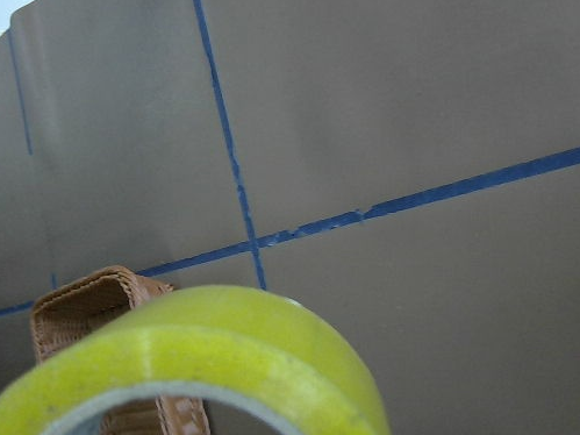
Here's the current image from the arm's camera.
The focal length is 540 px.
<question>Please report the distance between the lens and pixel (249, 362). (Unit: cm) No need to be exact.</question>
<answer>11</answer>
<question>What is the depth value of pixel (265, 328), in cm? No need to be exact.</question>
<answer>12</answer>
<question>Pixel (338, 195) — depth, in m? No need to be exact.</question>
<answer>0.44</answer>
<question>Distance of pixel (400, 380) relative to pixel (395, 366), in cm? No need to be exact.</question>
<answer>1</answer>
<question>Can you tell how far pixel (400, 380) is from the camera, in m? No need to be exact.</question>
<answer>0.42</answer>
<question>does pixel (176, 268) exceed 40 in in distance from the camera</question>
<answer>nope</answer>
